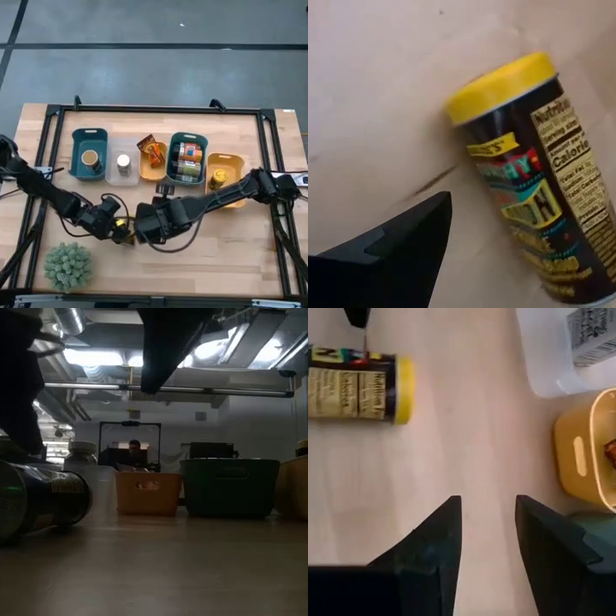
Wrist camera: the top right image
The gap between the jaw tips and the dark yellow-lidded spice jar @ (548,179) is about 1.3 centimeters.
